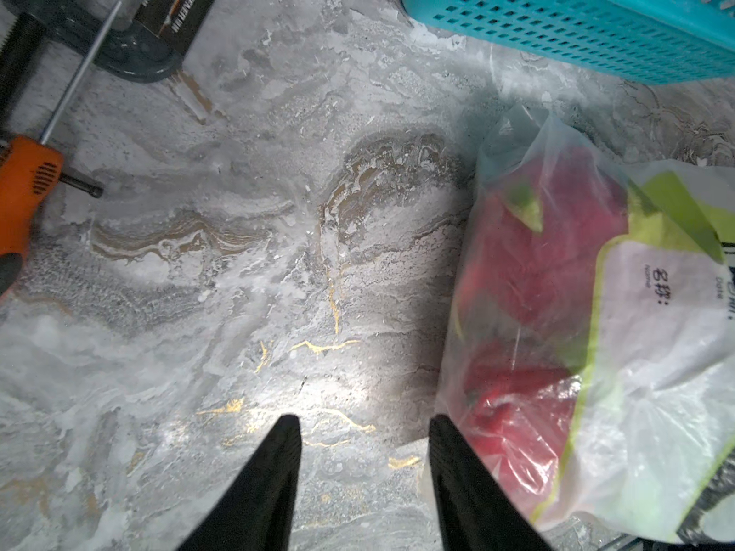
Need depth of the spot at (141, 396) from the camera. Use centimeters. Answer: 17.3 centimeters
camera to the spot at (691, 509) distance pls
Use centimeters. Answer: 14.8 centimeters
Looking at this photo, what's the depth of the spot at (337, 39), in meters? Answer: 0.190 meters
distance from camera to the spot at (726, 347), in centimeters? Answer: 13.4 centimeters
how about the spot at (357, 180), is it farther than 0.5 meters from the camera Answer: no
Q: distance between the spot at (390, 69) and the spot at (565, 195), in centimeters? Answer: 13.6 centimeters
